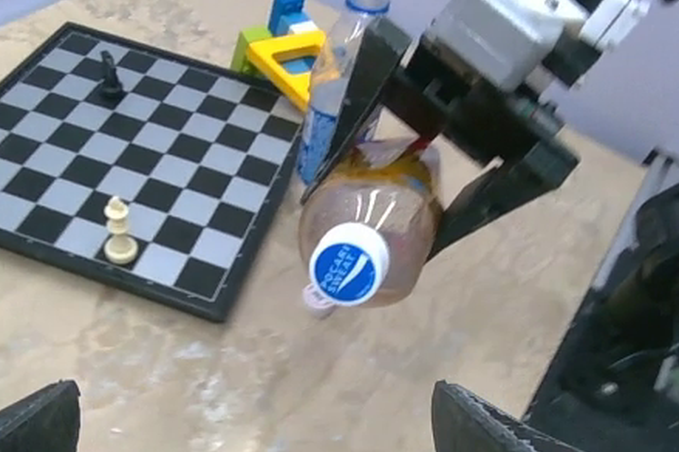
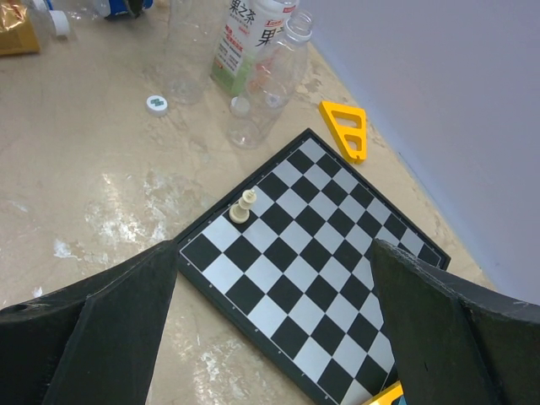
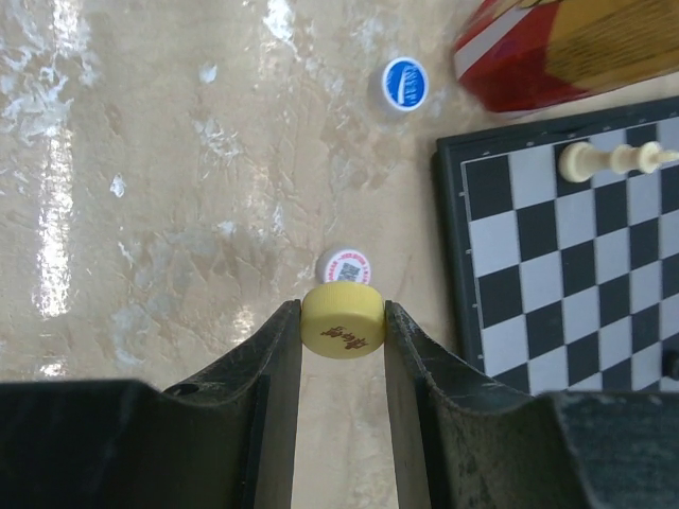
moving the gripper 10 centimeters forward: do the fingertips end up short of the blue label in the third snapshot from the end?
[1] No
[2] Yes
[1] No
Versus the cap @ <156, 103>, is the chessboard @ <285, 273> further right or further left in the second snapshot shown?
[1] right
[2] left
[1] right
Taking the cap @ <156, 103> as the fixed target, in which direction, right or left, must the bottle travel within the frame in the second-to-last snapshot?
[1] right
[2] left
[2] left
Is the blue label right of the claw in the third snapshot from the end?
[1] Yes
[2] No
[1] Yes
